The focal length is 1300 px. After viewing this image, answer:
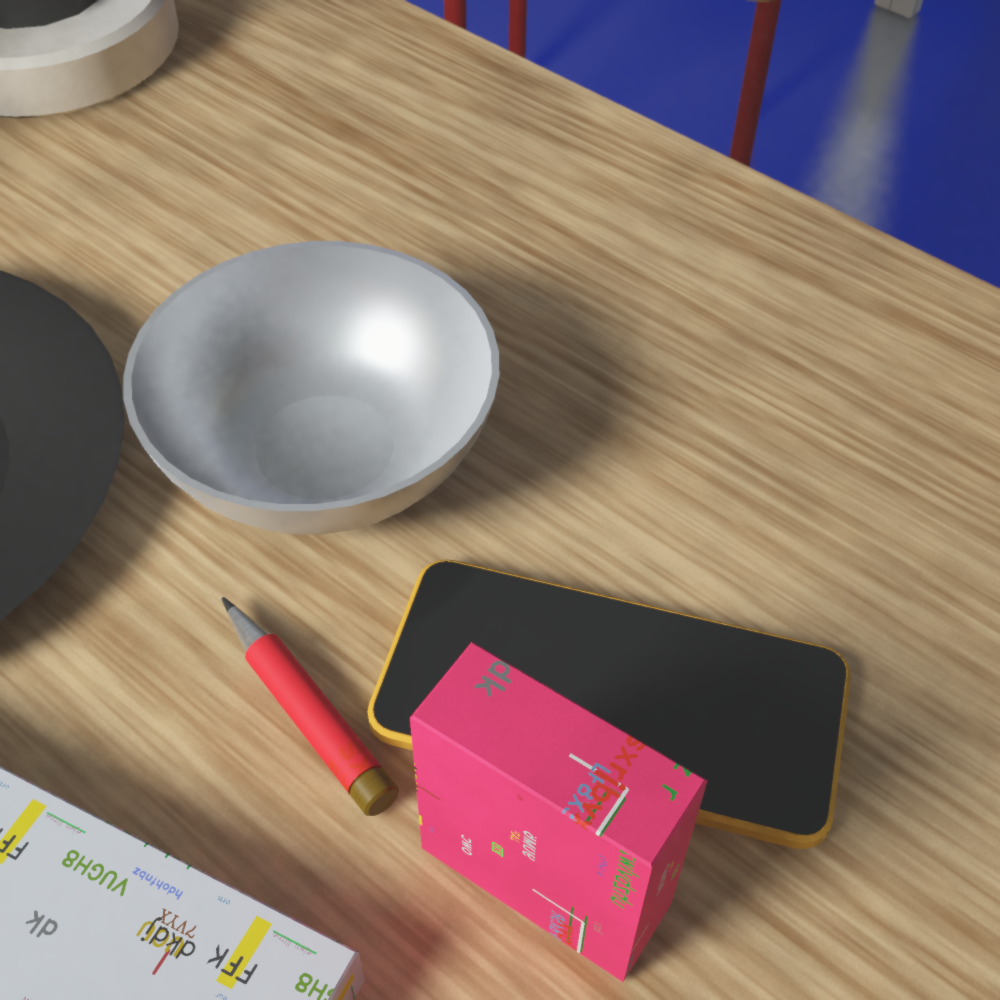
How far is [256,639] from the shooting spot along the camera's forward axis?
0.463 metres

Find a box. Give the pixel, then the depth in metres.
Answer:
[551, 808], 0.344 metres

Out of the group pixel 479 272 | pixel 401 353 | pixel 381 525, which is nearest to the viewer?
pixel 381 525

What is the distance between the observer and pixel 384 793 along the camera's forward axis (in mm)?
427

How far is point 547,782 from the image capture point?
34.7 cm

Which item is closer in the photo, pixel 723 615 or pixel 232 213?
pixel 723 615

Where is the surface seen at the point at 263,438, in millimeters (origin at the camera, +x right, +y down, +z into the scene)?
(-97, -25, 533)

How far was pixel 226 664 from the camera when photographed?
0.471 meters

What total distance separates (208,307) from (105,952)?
259mm

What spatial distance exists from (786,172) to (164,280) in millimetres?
1579

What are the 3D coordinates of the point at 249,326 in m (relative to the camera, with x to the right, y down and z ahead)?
(-0.104, -0.072, 0.544)

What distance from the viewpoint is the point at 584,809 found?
1.122ft

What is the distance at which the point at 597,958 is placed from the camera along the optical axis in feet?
1.314

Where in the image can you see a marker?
(314, 715)

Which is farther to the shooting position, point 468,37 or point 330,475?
point 468,37

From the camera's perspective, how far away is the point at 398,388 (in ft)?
1.794

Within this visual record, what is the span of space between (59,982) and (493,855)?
130 millimetres

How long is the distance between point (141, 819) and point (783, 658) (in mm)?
228

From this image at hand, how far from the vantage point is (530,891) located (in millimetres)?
395
